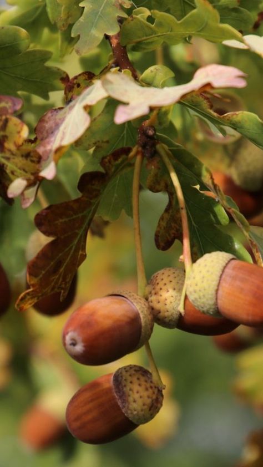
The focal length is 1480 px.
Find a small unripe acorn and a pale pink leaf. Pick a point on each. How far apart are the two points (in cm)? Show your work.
Small unripe acorn: at (114, 405), depth ≈ 40.0 cm
Pale pink leaf: at (165, 94), depth ≈ 36.9 cm
Difference across the image ≈ 8.2 cm
Depth difference = 40.0 - 36.9 = 3.1 cm
Distance = sqrt(difference across the image^2 + depth difference^2) = sqrt(8.2^2 + 3.1^2) = 8.8 cm
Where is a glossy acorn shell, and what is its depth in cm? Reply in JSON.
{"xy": [102, 330], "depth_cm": 38.4}
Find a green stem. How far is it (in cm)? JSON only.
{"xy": [139, 256], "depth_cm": 40.1}
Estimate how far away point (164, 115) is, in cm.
40.3
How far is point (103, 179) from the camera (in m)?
0.402
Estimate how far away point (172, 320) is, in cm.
39.3
